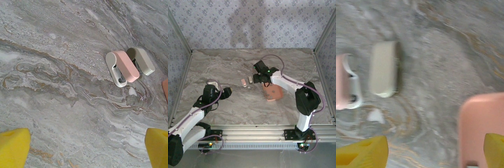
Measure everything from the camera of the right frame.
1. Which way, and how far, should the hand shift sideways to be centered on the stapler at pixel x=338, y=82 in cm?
left by 10.2 cm
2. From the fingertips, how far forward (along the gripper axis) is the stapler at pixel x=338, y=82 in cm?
8.1 cm
